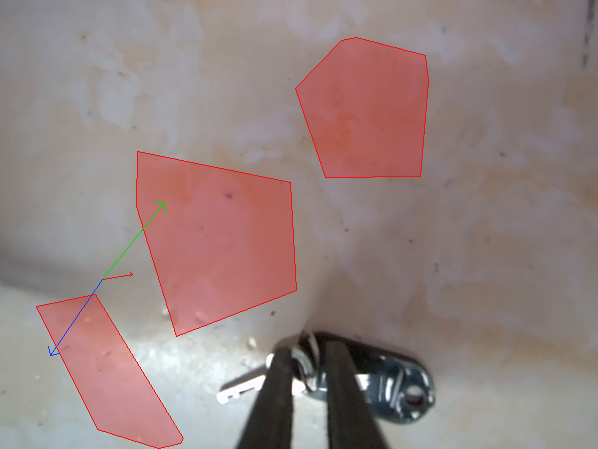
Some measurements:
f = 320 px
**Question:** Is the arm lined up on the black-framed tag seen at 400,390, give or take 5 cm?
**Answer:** Yes.

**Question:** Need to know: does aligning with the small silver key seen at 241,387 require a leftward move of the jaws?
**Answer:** Yes.

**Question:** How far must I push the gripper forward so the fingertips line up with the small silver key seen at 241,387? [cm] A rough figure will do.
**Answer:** 1

